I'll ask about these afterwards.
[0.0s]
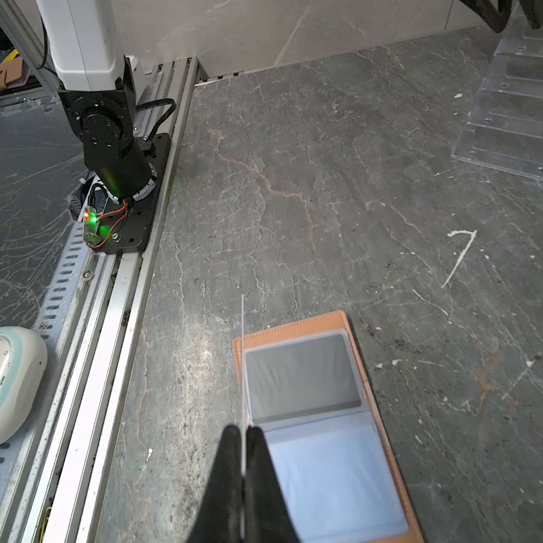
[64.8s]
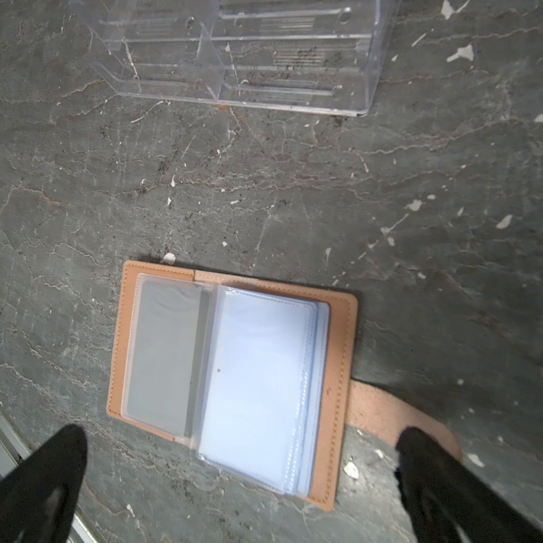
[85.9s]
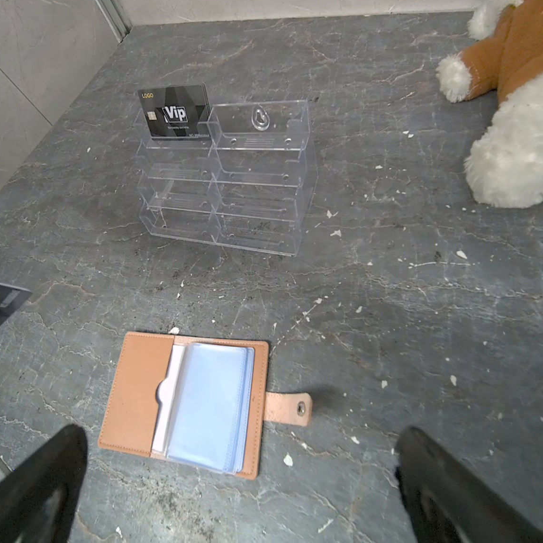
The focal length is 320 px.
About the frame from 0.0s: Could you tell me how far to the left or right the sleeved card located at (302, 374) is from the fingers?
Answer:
Right: 50 mm
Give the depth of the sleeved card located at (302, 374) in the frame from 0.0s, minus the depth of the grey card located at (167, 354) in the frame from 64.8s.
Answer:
53 mm
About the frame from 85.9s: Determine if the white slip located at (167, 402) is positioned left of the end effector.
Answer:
Yes
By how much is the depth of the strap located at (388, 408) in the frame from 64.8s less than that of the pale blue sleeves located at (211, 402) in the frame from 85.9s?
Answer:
133 mm
